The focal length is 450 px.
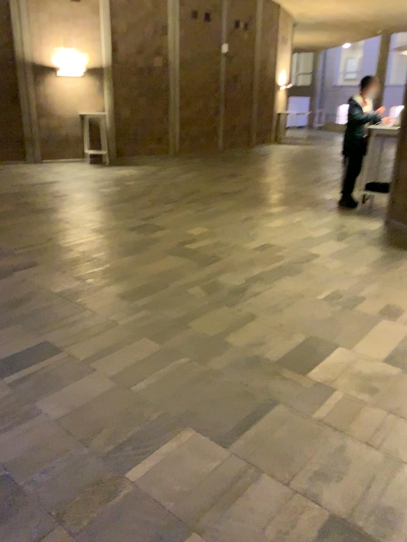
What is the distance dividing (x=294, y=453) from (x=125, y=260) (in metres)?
2.70

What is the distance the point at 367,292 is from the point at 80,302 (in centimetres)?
227

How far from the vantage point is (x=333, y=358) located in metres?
2.72

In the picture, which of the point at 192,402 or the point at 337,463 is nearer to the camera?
the point at 337,463

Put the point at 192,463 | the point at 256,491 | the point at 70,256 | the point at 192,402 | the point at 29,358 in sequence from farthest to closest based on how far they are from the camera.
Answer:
the point at 70,256, the point at 29,358, the point at 192,402, the point at 192,463, the point at 256,491

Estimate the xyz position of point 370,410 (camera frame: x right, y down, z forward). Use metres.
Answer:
(0.84, 0.73, 2.26)

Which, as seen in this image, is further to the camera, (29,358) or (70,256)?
(70,256)

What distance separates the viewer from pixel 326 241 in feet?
16.3

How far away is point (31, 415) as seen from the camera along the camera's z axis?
2.18 meters

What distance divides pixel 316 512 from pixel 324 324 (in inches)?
62.5

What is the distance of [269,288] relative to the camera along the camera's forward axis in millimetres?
3705

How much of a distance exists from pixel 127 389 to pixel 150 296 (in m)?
1.20

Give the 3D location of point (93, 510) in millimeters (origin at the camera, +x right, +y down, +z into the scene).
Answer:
(-407, 913, 1677)

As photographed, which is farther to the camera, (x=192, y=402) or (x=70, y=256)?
(x=70, y=256)

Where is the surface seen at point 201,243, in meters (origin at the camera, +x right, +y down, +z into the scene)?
(-0.01, -0.23, 4.78)

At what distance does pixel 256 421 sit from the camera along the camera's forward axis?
217cm

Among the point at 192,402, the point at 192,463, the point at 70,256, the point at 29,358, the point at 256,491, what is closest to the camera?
the point at 256,491

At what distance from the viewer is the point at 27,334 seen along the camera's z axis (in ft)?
9.55

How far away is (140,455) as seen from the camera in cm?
195

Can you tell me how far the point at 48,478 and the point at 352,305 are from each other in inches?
96.6

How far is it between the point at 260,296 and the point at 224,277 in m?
0.47

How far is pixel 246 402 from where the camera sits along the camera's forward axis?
2314 mm

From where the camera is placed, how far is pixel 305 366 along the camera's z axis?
2633mm
